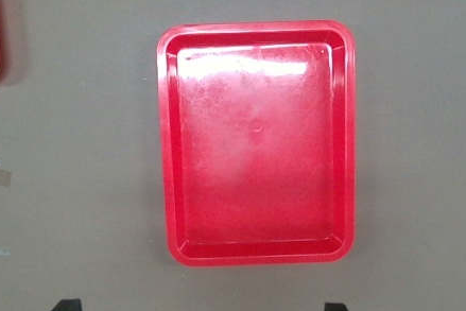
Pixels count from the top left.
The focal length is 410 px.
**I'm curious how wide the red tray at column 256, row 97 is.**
About 0.26 meters, judging by the image.

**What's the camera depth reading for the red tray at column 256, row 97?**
Roughly 0.58 meters.

